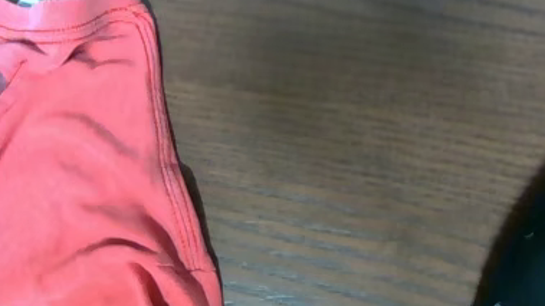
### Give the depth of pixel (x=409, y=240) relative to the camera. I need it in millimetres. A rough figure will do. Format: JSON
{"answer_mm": 246}

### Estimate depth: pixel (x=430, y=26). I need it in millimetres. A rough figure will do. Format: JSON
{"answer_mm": 264}

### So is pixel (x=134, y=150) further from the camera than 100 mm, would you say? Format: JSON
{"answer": true}

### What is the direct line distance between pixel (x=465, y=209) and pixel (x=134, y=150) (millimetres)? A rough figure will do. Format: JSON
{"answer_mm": 182}

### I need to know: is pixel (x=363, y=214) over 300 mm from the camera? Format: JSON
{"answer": false}

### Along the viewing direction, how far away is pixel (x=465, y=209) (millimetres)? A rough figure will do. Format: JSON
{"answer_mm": 246}

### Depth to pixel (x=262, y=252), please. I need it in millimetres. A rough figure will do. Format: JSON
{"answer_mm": 252}

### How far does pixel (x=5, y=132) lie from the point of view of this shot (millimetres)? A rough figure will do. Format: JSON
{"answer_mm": 272}

